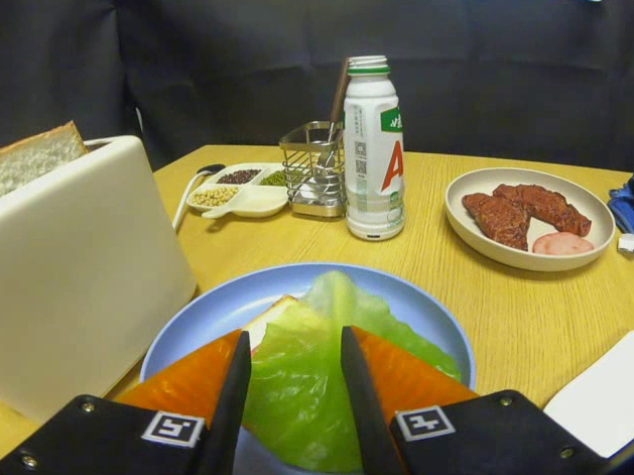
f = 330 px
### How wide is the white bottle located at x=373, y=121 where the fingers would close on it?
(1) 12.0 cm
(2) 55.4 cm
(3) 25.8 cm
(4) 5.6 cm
(4)

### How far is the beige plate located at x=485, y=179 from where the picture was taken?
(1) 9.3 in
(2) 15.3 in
(2)

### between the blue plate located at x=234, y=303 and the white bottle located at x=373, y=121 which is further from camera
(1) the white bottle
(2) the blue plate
(1)

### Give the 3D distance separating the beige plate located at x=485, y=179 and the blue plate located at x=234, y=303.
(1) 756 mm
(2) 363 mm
(2)

